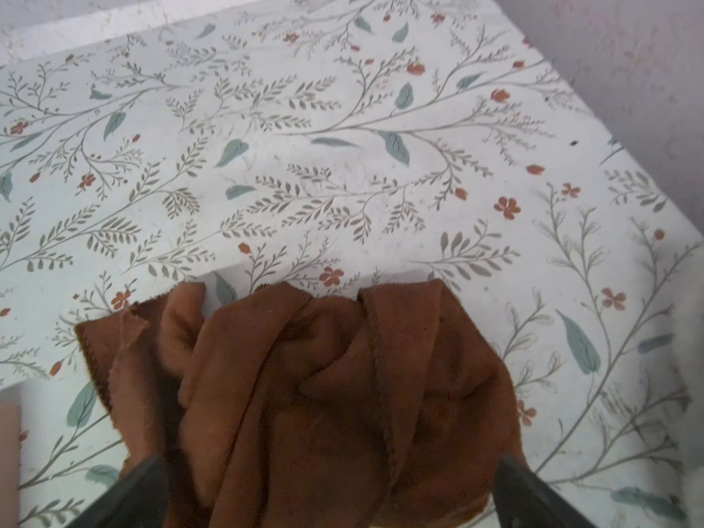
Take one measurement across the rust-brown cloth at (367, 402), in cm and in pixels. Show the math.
Actual size ≈ 18.5 cm
Opposite edges: (123, 469), (503, 365)
Size in pixels = √((503 - 123)² + (469 - 365)²) = 394 px
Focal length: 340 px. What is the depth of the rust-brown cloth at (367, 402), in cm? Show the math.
Distance from the camera = focal length · actual size / size in pixels = 340 · 18.5 / 394 = 16.0 cm
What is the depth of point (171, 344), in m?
0.171
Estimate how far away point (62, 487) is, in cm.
17.9
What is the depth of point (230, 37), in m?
0.334
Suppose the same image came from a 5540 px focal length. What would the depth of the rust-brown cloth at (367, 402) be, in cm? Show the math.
Distance from the camera = focal length · actual size / size in pixels = 5540 · 18.5 / 394 = 260.1 cm
